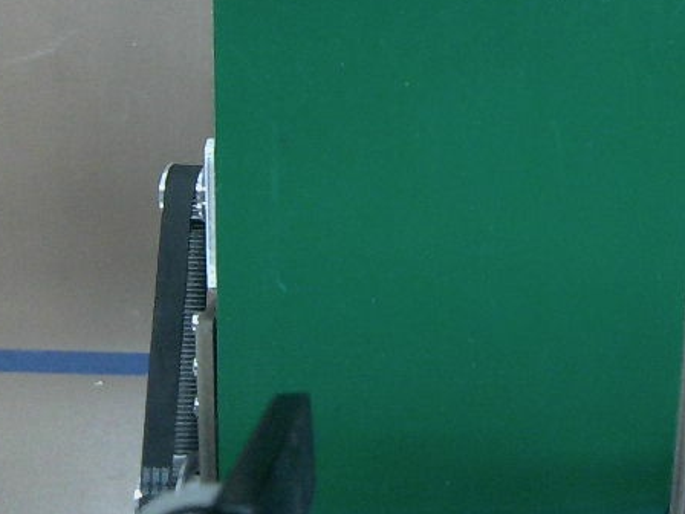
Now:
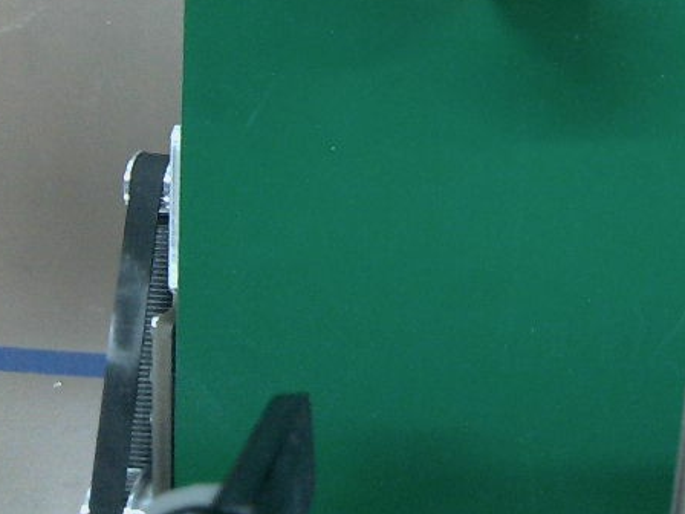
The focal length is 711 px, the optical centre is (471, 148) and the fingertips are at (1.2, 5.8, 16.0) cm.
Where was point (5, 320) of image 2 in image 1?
[47, 325]
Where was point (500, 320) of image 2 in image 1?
[508, 308]
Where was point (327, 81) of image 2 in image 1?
[349, 87]
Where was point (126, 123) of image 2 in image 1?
[154, 137]
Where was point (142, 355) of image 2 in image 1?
[183, 351]
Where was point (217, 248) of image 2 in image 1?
[252, 249]
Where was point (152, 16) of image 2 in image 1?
[175, 36]
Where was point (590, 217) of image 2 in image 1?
[588, 205]
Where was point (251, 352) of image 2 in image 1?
[286, 344]
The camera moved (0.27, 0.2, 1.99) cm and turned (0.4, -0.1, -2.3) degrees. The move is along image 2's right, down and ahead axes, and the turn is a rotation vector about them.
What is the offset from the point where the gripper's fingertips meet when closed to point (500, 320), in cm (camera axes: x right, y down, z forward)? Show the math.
Match in image 1: (508, 308)
Lens distortion: small
Corrected for the turn = (508, 308) rotated by (-0.4, 0.1, 2.3) degrees = (503, 315)
Parallax in y = 315 − 320 = -5 px, too small to triangulate
Depth by eye ≈ 20.5 cm
Right of the camera = (x − centre x) × depth / focal length = (500 − 471) × 20.5 / 711 = 0.8 cm
Down from the camera = (y − centre y) × depth / focal length = (320 − 148) × 20.5 / 711 = 5.0 cm
From the fingertips = (right, down, depth) − fingertips = (0.8, 5.0, 20.5) − (1.2, 5.8, 16.0) = (-0.4, -0.8, 4.5) cm
Between the fingers? no
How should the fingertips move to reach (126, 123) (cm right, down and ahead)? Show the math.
Match in image 1: (154, 137)
Lens distortion: small
Corrected for the turn = (154, 137) rotated by (-0.4, 0.1, 2.3) degrees = (156, 129)
Parallax in x = 156 − 126 = 30 px
Pixels from centre = 156 − 471 = -315 px
Depth = (focal length × move right − pixels from centre × move ahead) / parallax = (711 × 0.27 − (-315) × 1.99) / 30 = (191.97 − (-626.85)) / 30 = 818.82 / 30 = 27.3 cm
Right of the camera = (x − centre x) × depth / focal length = (126 − 471) × 27.3 / 711 = -13.2 cm
Down from the camera = (y − centre y) × depth / focal length = (123 − 148) × 27.3 / 711 = -1.0 cm
From the fingertips = (right, down, depth) − fingertips = (-13.2, -1.0, 27.3) − (1.2, 5.8, 16.0) = (-14.4, -6.8, 11.3) cm
Between the fingers? no
